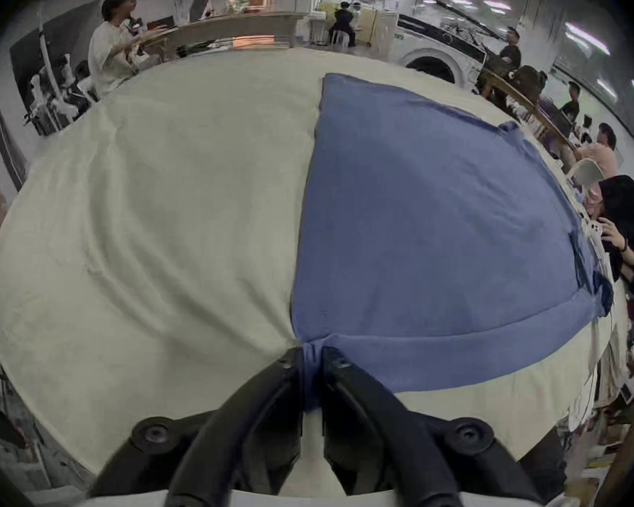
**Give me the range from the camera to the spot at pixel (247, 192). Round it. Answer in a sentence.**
The spot at pixel (247, 192) lies at roughly 15 centimeters from the camera.

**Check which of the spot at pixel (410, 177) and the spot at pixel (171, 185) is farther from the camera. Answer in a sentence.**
When the spot at pixel (410, 177) and the spot at pixel (171, 185) are compared by camera distance, the farther is the spot at pixel (410, 177).

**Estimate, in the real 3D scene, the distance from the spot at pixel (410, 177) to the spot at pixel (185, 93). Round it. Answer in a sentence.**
The distance from the spot at pixel (410, 177) to the spot at pixel (185, 93) is 38 centimeters.

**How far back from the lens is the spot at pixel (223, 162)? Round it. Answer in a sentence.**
The spot at pixel (223, 162) has a depth from the camera of 17 centimeters.

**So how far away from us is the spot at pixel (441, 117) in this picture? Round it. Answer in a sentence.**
The camera is separated from the spot at pixel (441, 117) by 28 centimeters.

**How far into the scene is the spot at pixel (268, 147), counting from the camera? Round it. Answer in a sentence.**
The range from the camera to the spot at pixel (268, 147) is 18 centimeters.

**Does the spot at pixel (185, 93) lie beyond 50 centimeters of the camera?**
nope

